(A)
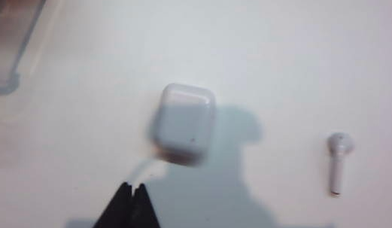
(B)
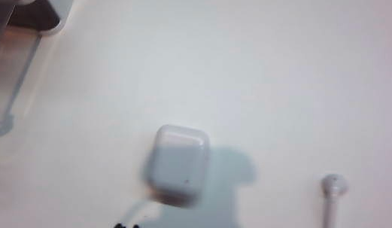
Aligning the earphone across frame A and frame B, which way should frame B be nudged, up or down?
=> up
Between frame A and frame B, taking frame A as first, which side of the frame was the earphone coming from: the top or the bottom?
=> the top
